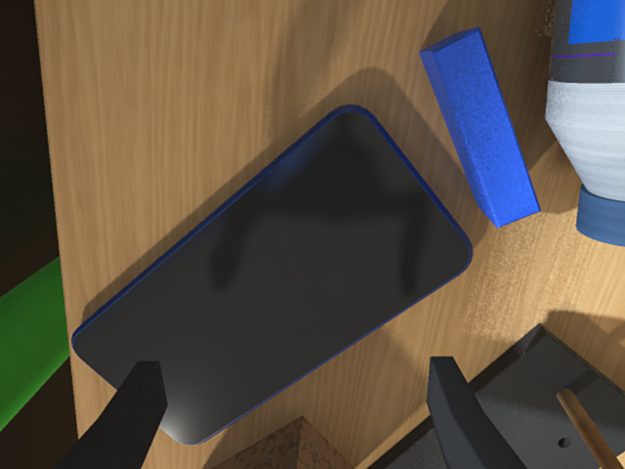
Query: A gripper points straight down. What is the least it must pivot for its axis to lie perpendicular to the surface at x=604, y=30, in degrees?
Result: 56 deg
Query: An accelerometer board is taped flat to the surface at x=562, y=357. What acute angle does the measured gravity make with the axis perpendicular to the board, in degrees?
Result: 0 deg
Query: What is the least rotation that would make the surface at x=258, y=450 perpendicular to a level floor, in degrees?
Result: 0 deg
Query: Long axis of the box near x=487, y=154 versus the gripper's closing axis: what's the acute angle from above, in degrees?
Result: 65 deg
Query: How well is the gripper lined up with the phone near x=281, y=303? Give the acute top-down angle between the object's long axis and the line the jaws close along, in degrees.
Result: 38 deg
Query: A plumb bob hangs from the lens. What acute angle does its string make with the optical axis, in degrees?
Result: 22 deg
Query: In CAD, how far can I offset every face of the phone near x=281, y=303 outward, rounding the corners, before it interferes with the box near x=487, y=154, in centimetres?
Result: 1 centimetre
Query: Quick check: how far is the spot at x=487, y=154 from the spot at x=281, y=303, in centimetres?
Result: 9 centimetres
